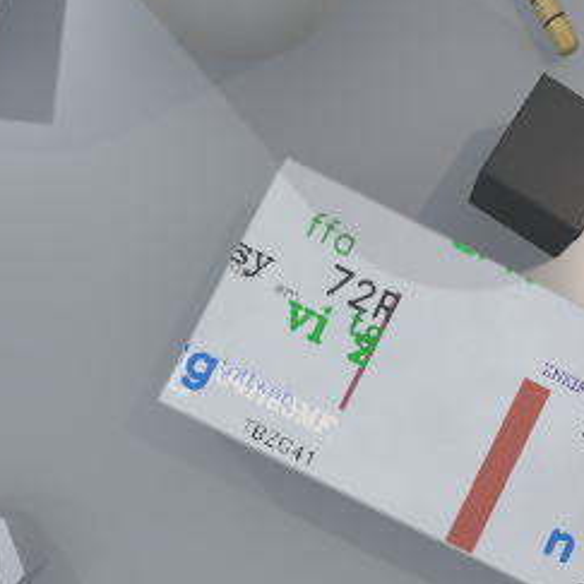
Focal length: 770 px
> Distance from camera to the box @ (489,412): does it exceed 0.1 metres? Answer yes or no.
yes
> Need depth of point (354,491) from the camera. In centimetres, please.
Close to 17.8 centimetres.
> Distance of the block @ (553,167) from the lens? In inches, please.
The block @ (553,167) sits about 7.3 inches away.
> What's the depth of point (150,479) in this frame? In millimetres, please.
I'd say 213 millimetres.
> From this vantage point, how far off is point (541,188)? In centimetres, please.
That's 18.4 centimetres.
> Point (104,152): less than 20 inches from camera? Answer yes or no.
yes
